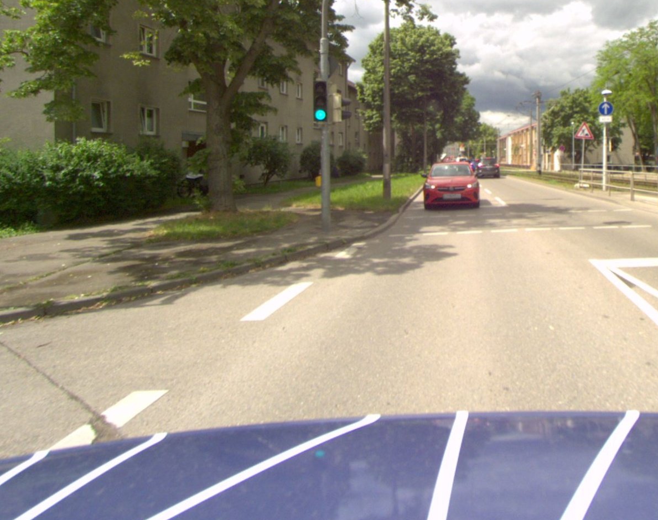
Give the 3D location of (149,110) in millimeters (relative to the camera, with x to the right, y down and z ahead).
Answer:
(-6007, -5320, 19281)

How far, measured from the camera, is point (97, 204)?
14.5m

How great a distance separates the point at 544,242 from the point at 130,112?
1485 cm

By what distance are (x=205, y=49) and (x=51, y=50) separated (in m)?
2.57

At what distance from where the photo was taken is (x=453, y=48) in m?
38.7

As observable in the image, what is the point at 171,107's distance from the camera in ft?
65.8

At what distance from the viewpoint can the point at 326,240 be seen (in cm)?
1052

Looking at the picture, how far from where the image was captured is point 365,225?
489 inches

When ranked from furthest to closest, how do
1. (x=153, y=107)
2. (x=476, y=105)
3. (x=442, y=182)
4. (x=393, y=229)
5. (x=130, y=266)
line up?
(x=476, y=105) → (x=153, y=107) → (x=442, y=182) → (x=393, y=229) → (x=130, y=266)

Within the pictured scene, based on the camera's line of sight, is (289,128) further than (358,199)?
Yes

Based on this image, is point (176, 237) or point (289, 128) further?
point (289, 128)

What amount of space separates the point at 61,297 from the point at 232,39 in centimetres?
669

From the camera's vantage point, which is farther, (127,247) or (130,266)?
(127,247)

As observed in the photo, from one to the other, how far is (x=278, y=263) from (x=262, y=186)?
19.4 m

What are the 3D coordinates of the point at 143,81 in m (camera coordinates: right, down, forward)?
(-6.05, -6.16, 18.55)

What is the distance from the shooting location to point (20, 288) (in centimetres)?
822

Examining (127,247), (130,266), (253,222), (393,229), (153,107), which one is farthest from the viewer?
(153,107)

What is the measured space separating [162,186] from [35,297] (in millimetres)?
8812

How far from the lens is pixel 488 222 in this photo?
36.8ft

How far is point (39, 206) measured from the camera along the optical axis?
13.3 m

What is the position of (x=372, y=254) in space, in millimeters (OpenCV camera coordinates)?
(847, -99, 9220)

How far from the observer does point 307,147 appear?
1172 inches

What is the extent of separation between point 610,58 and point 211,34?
160 feet
